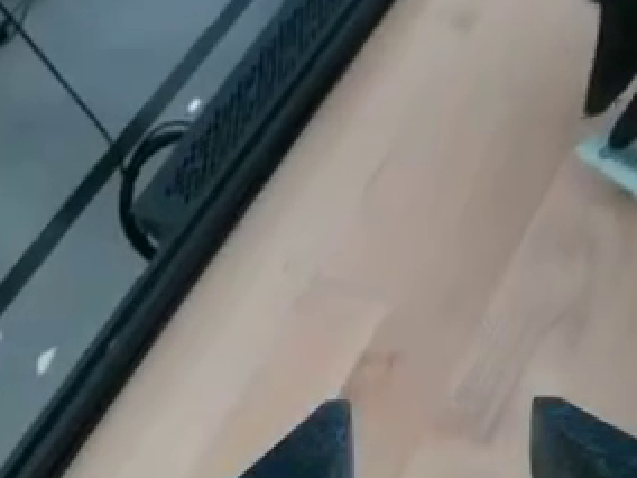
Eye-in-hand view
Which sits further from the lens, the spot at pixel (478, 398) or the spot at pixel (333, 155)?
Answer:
The spot at pixel (333, 155).
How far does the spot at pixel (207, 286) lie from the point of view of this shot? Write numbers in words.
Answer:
Forty-two centimetres.
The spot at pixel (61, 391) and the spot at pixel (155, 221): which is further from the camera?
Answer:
The spot at pixel (155, 221).
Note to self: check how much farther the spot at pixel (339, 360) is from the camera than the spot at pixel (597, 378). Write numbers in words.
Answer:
Five centimetres.
